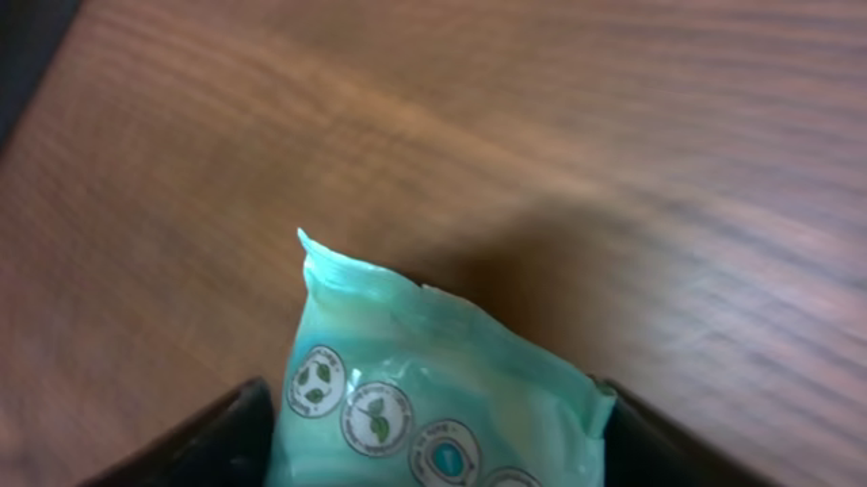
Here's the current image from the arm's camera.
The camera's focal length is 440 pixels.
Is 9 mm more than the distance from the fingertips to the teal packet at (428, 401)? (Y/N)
N
